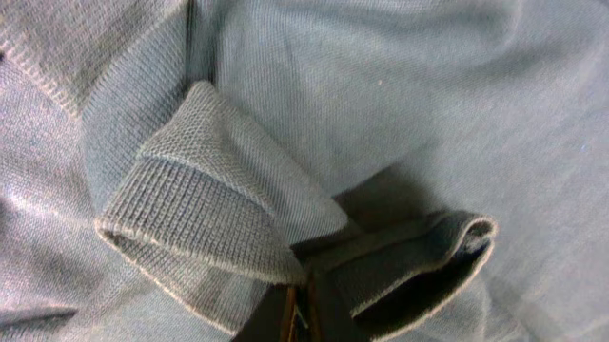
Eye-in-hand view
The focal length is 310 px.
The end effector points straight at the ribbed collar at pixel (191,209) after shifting 1.2 in to the left and 1.0 in up.
